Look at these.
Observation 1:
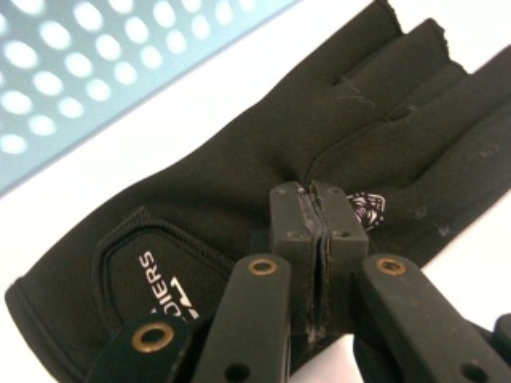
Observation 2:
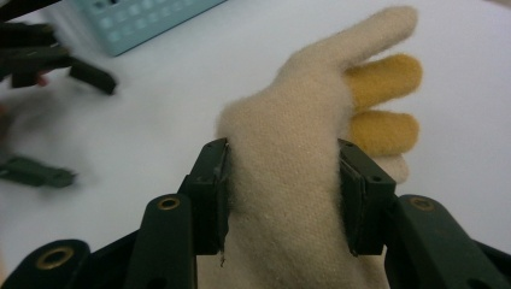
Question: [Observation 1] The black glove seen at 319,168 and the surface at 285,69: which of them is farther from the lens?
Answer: The surface at 285,69

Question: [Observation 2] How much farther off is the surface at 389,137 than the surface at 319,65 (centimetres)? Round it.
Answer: Approx. 3 cm

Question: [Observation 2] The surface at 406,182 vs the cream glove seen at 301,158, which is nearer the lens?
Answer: The cream glove seen at 301,158

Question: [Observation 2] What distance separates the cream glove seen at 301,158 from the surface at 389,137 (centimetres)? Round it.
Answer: Approx. 7 cm

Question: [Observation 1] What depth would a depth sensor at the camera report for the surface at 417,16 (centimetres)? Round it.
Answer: Approx. 19 cm

